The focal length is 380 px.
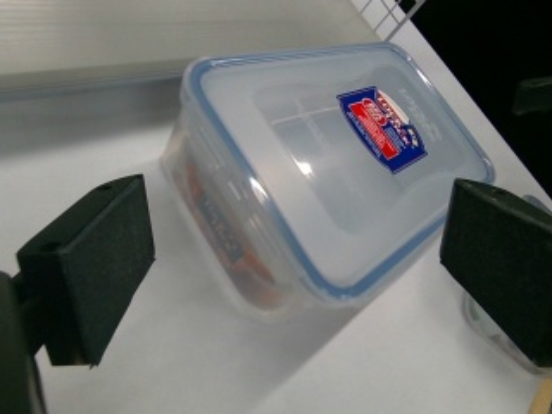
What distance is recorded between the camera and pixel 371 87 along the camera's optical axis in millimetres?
221

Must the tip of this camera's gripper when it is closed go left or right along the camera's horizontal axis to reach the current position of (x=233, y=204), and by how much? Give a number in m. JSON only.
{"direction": "left", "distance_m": 0.021}

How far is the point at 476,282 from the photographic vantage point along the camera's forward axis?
9.1cm

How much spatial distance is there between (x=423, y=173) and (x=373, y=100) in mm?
50

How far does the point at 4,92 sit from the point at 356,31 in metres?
0.311

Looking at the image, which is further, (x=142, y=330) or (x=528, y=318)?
(x=142, y=330)

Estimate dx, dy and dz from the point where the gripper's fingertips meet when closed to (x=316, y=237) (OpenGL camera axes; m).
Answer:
(0.012, -0.017, -0.041)

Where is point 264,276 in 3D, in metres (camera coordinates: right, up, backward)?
(-0.005, -0.030, -0.163)

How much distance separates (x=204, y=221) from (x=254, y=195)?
0.157 ft

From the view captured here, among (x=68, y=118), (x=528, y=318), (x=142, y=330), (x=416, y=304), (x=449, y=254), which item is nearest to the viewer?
(x=528, y=318)

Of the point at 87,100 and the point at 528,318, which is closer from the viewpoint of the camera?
the point at 528,318

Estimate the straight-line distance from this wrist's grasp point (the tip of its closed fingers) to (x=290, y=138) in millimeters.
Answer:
63

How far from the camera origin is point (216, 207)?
17.1 cm

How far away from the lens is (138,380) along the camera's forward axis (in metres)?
0.155

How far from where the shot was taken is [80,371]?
14.6 centimetres

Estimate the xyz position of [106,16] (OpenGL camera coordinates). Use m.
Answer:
(-0.102, 0.114, -0.222)

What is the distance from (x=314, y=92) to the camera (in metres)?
0.190

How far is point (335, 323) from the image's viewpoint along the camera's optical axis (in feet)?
0.713

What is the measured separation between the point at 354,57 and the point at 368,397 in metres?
0.197

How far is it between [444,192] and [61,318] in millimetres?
196

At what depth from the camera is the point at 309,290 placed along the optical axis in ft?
0.463

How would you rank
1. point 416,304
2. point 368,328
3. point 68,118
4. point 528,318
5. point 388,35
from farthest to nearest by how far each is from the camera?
point 388,35 > point 416,304 > point 368,328 > point 68,118 > point 528,318

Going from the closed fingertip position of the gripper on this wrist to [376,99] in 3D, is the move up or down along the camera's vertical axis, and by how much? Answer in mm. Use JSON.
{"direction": "up", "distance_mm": 58}

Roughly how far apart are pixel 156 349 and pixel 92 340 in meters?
0.099

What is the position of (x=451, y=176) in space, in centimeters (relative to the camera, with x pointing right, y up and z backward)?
(10.3, 1.8, -22.1)

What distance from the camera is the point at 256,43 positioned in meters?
0.282

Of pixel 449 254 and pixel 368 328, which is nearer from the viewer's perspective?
pixel 449 254
